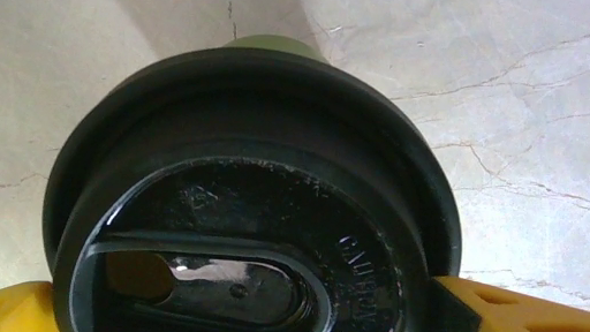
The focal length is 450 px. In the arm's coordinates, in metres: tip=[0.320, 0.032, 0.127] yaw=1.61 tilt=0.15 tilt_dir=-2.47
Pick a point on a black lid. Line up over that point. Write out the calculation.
Black lid: pixel (249, 201)
Where the gripper would land: (239, 299)
Error right in the picture ≈ 0.002 m
Error up in the picture ≈ 0.025 m
Picture right, in the arm's axes = (cos(yaw), sin(yaw)) = (cos(1.61), sin(1.61)) = (-0.039, 0.999)
Picture up, in the arm's axes = (-sin(yaw), cos(yaw)) = (-0.999, -0.039)
Move = error right · picture right + error up · picture up = 0.002 · (-0.039, 0.999) + 0.025 · (-0.999, -0.039) = (-0.025, 0.001) m
New position = tip + move = (0.320, 0.032) + (-0.025, 0.001) = (0.295, 0.033) m
Distance to move = √((-0.025)² + 0.001²) = 0.025 m
Lined up to begin with (within 0.02 m)? 0.025 ≥ 0.02, so no
